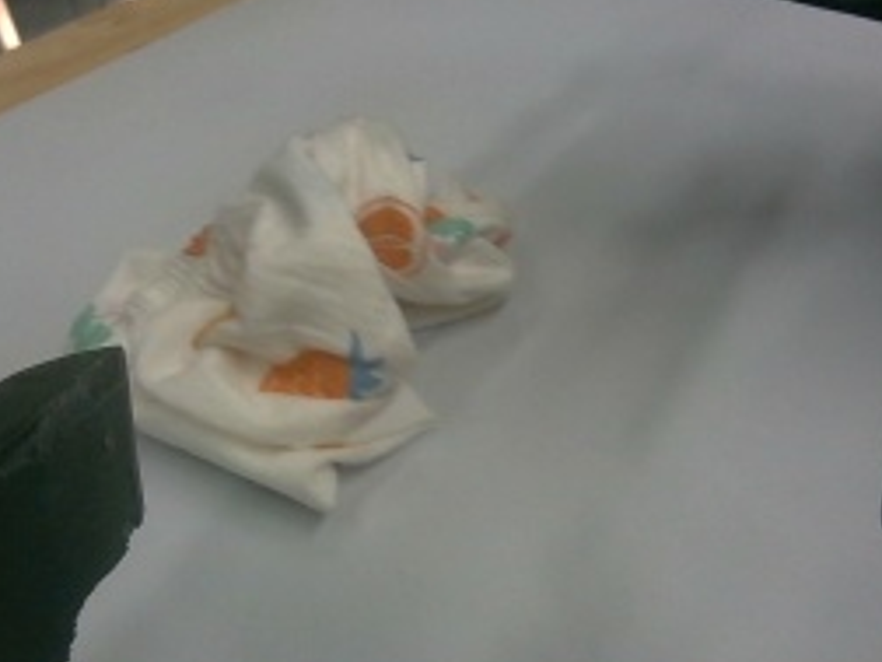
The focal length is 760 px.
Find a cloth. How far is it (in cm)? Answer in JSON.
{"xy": [257, 320], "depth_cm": 21.8}
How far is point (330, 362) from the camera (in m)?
0.223
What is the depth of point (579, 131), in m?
0.370
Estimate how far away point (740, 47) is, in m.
0.437
